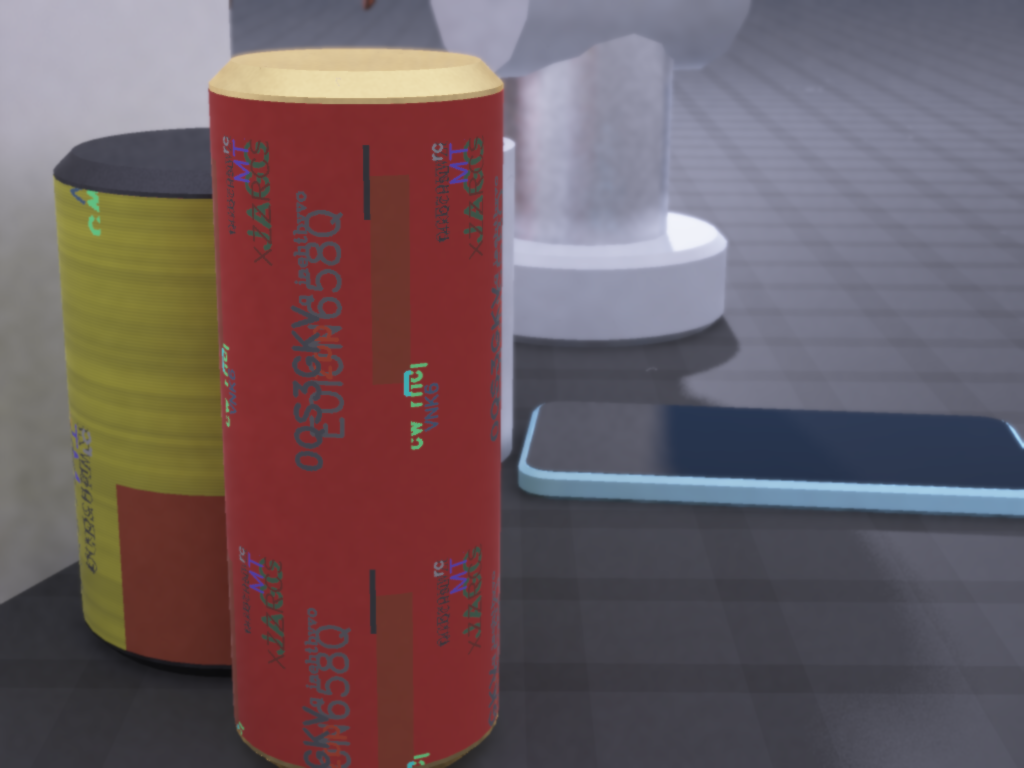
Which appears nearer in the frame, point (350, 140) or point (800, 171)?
point (350, 140)

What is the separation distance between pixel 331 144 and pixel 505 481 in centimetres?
21.7

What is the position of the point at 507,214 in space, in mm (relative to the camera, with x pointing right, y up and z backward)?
(-1, 49, -477)

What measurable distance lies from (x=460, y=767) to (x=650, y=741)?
0.04 m

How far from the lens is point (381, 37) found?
6.666ft

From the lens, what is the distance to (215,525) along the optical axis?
1.124 ft

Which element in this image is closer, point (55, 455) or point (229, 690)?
point (229, 690)

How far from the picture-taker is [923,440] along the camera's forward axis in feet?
1.62

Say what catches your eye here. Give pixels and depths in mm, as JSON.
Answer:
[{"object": "phone", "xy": [774, 459], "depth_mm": 475}]

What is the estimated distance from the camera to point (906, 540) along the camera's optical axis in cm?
43.8

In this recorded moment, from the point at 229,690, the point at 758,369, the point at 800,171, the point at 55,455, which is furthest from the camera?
the point at 800,171

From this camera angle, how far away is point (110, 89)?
0.41m

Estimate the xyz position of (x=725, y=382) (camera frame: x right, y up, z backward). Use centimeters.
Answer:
(7.5, 0.1, -58.1)

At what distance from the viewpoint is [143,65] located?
1.376 feet

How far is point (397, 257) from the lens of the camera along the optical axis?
28.2cm

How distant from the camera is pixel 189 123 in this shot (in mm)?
441

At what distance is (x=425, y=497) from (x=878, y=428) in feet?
0.80

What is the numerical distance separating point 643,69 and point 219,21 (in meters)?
0.22
